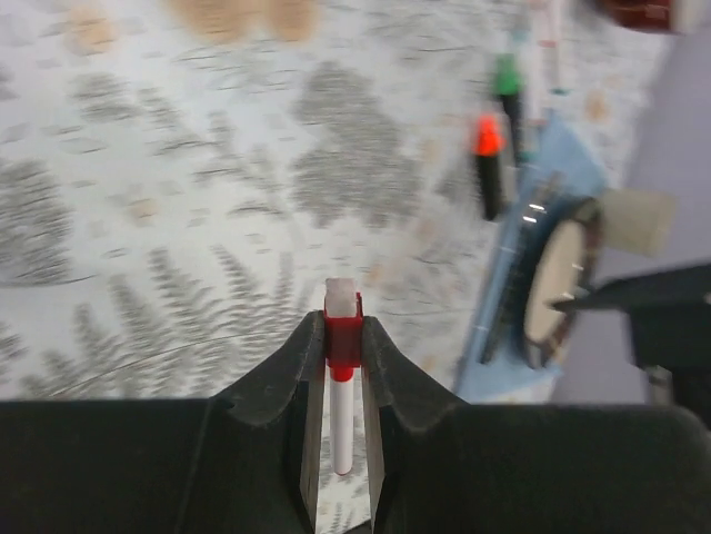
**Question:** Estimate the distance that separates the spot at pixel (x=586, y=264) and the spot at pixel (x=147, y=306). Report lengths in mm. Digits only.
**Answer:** 581

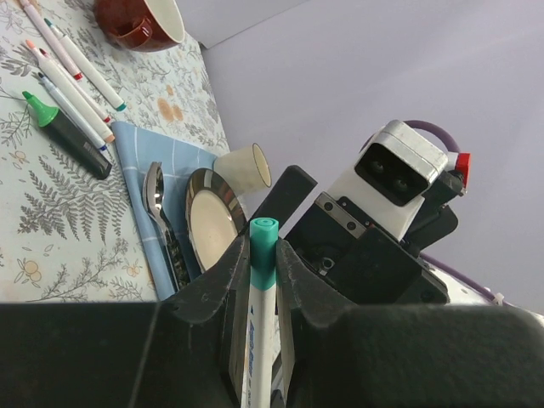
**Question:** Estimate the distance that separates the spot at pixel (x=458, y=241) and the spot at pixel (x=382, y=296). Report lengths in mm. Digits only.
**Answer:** 559

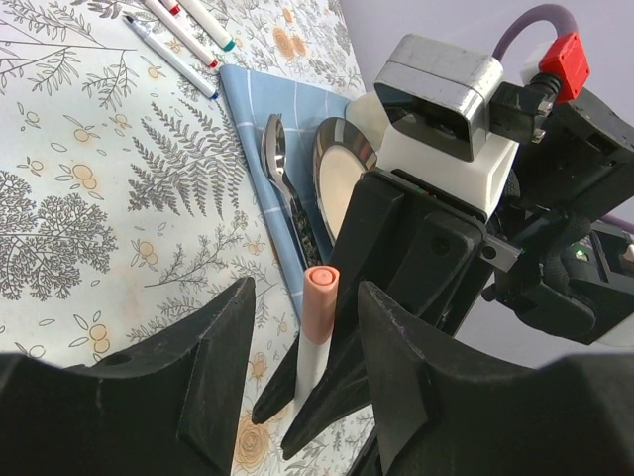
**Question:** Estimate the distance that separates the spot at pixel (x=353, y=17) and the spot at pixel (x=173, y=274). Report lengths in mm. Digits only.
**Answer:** 649

